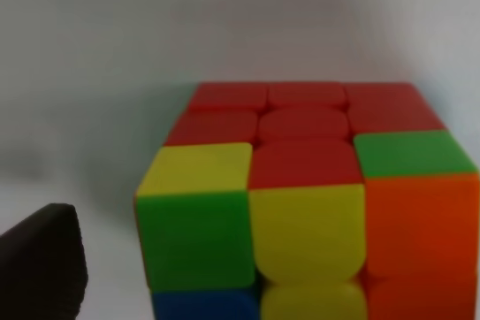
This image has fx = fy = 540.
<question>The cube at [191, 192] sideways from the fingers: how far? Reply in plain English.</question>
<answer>Around 19 mm left.</answer>
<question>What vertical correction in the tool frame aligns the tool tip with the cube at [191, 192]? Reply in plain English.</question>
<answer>Estimate: 29 mm up.</answer>
